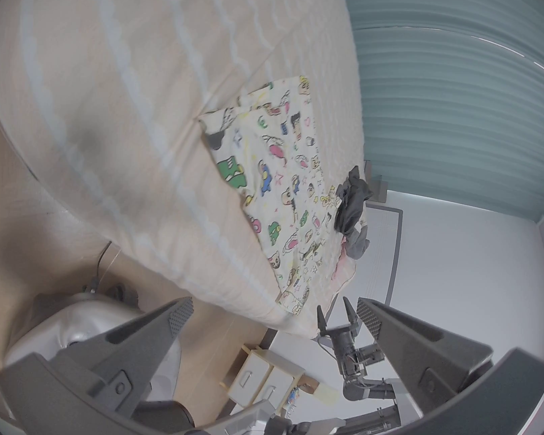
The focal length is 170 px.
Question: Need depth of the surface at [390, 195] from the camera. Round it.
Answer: 1.78 m

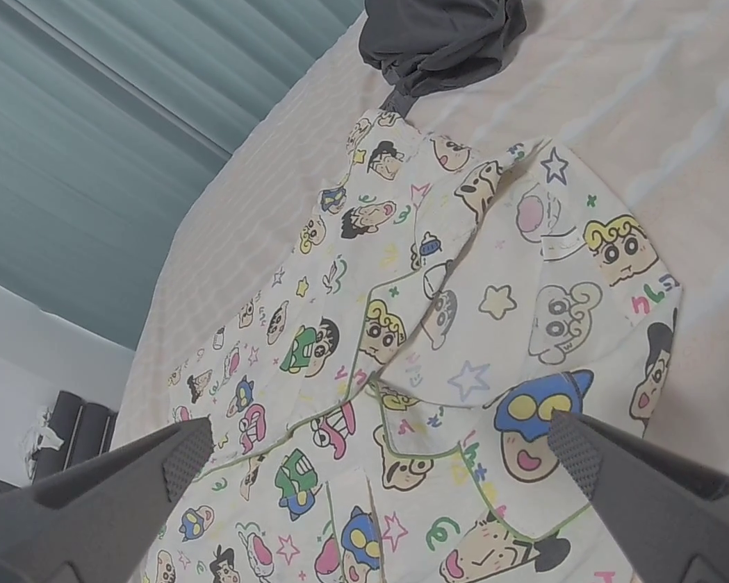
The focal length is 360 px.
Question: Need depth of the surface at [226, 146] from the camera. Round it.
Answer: 1.48 m

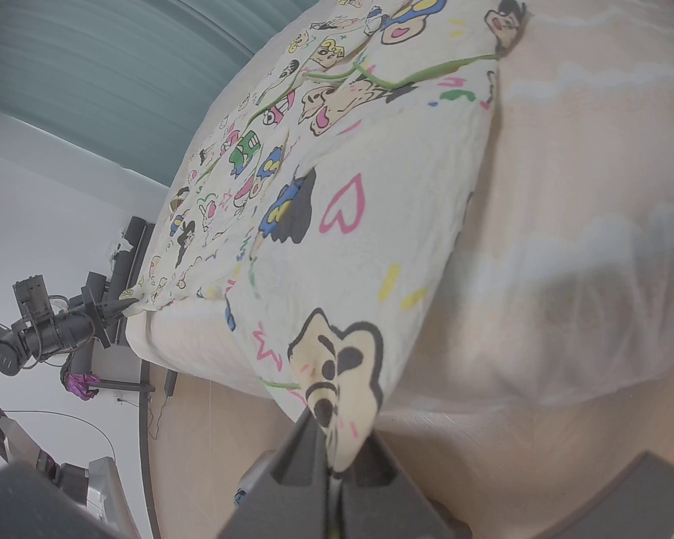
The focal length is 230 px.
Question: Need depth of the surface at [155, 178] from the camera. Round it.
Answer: 1.83 m

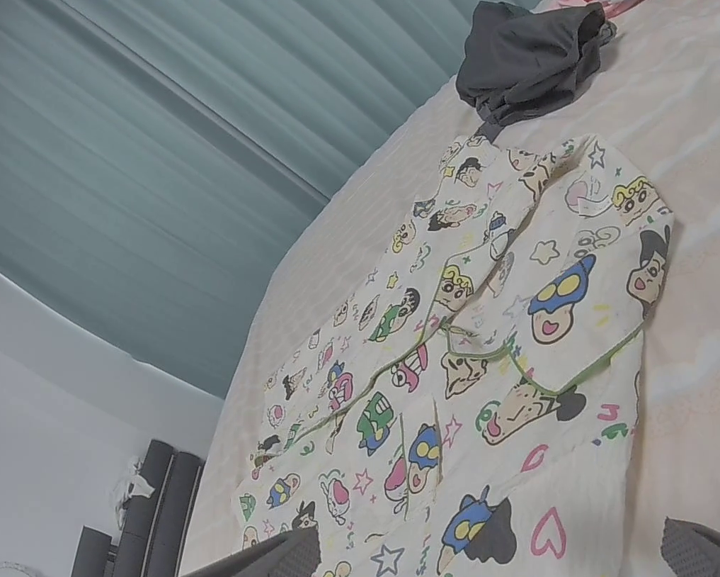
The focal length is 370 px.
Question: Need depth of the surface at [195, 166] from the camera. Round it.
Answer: 1.71 m

